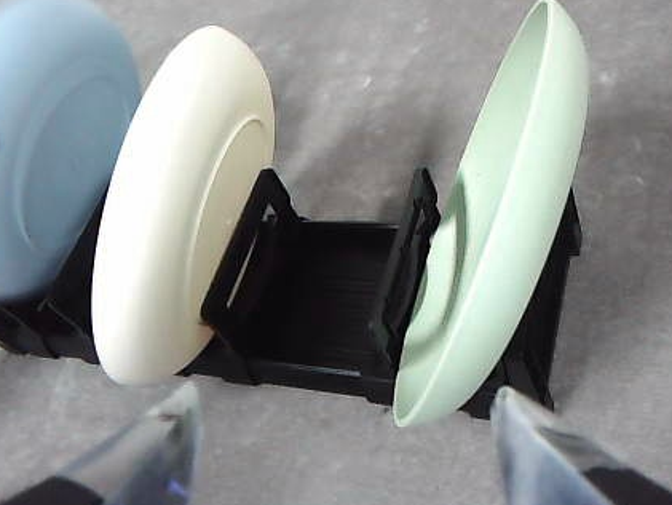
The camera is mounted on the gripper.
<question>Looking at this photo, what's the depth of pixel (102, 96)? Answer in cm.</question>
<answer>Approximately 43.9 cm.</answer>
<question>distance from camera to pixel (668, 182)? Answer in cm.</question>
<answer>Approximately 40.8 cm.</answer>
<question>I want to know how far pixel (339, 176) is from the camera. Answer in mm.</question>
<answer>About 516 mm.</answer>
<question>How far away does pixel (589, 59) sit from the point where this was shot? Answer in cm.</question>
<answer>It's roughly 48.4 cm from the lens.</answer>
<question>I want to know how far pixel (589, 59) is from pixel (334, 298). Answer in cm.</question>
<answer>I'd say 23.5 cm.</answer>
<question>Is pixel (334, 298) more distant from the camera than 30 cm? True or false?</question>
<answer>True</answer>
